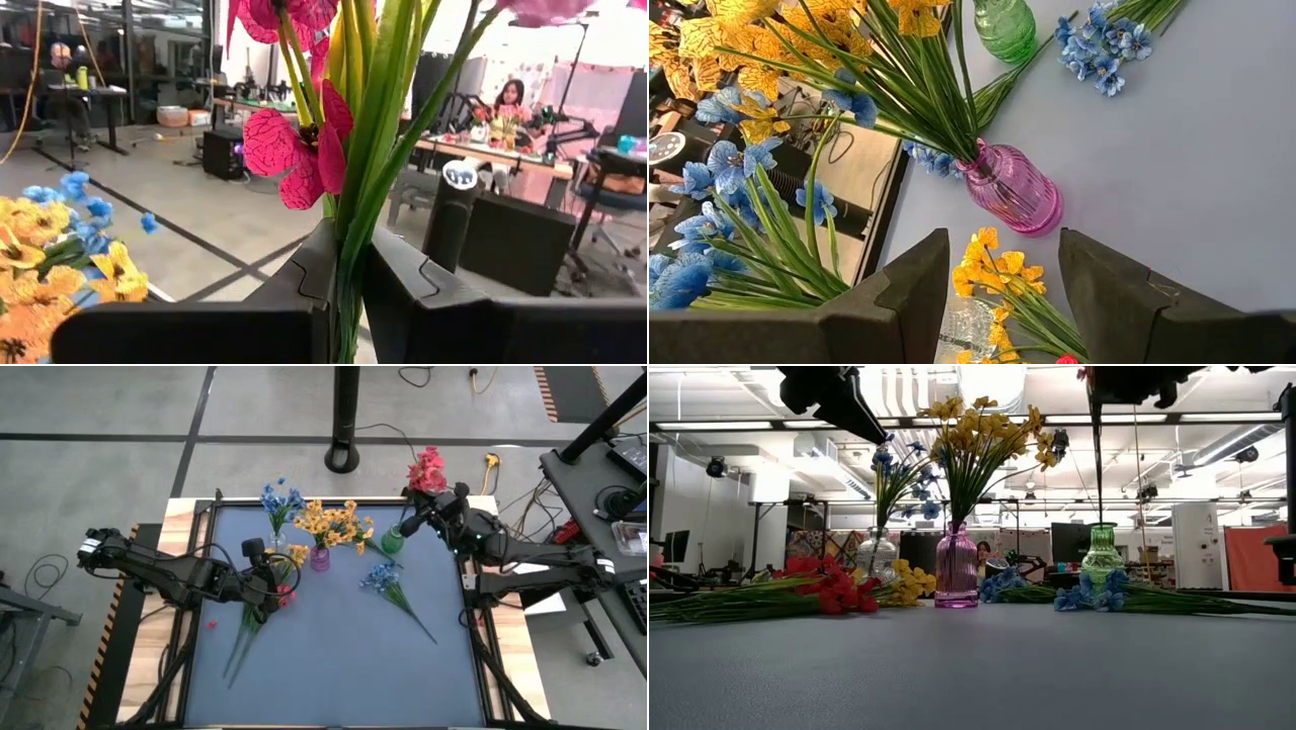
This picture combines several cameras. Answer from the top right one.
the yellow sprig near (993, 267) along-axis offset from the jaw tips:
0.171 m
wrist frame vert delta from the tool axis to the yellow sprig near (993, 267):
down by 0.125 m
